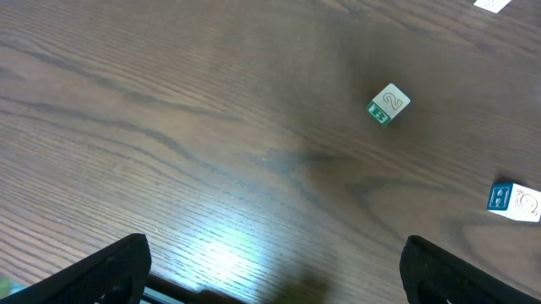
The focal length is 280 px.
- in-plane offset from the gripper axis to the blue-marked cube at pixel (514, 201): right by 9 in, then down by 4 in
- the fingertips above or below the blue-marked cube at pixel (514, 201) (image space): below
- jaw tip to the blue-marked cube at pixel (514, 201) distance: 12 in
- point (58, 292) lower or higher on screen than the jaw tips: lower
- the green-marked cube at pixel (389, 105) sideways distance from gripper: right by 5 in
